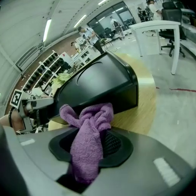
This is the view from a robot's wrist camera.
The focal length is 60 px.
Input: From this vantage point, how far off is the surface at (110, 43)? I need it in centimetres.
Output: About 303.0 cm.
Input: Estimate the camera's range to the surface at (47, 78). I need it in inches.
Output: Approximately 85.5 in.
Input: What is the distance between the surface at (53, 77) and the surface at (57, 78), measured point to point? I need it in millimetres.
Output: ~2966 mm
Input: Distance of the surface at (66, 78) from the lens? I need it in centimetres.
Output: 36.1 cm, roughly.
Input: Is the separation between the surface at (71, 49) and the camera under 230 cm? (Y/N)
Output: N
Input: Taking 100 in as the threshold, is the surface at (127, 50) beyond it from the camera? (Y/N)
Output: N
